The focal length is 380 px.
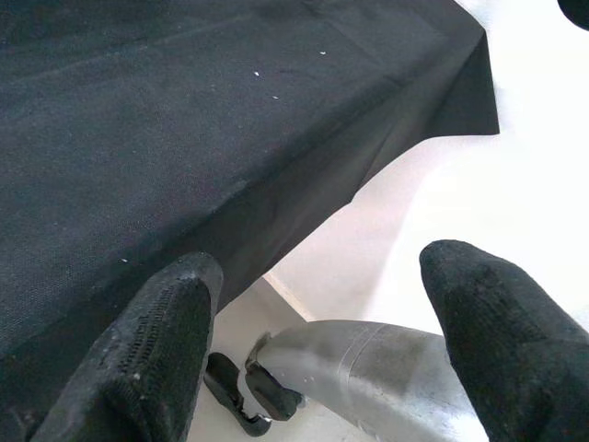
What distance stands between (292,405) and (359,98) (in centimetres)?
45.6

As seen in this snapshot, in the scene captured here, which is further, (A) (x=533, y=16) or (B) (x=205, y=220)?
(A) (x=533, y=16)

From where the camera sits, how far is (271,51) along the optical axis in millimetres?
235

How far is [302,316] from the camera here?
0.862m

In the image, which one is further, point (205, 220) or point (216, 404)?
point (216, 404)

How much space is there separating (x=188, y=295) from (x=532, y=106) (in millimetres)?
416

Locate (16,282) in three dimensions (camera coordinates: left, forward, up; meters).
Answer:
(0.090, 0.118, -0.019)

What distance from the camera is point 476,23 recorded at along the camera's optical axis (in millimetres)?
369

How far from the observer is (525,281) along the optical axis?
0.077m

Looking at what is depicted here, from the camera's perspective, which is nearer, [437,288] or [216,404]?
[437,288]

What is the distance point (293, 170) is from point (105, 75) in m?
0.097

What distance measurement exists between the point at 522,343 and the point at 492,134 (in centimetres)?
40.4

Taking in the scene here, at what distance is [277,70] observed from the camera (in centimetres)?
22.3

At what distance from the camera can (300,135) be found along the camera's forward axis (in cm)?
19.8

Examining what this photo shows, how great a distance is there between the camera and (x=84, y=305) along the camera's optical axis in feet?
0.400

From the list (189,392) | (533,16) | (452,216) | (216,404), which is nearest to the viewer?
(189,392)

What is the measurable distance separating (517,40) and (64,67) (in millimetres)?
384

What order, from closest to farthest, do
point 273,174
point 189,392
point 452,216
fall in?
1. point 189,392
2. point 273,174
3. point 452,216

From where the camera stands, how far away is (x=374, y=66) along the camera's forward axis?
264 mm

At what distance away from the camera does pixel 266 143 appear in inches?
7.28

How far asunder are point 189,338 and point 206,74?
160mm

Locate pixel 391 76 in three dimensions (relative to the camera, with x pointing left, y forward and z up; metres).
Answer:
(-0.066, 0.270, 0.105)

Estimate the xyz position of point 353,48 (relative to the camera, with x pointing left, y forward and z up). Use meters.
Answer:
(-0.038, 0.268, 0.125)
